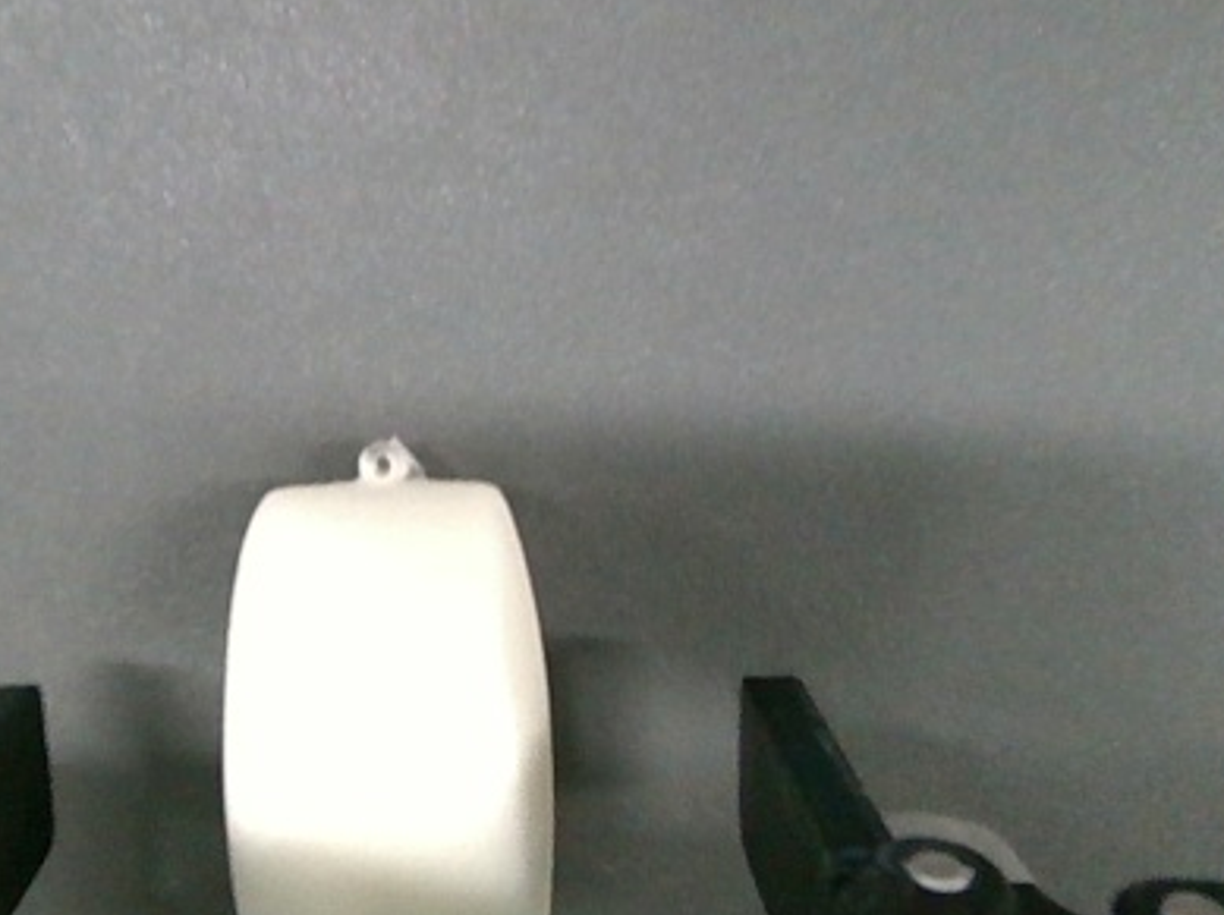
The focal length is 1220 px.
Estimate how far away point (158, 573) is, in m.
0.17
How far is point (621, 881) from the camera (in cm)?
17.0
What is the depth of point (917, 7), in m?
0.16
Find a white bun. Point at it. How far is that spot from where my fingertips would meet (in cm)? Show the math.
Where the fingertips would meet: at (399, 763), depth ≈ 16.4 cm
White bun: at (391, 746), depth ≈ 14.2 cm
Forward = object depth - fingertip depth = 14.2 - 16.4 = -2.2 cm
Right of the fingertips ≈ 0.1 cm
Down from the fingertips ≈ -1.1 cm
Total distance = √(forward² + right² + down²) = √((-2.2)² + 0.1² + (-1.1)²) = 2.5 cm
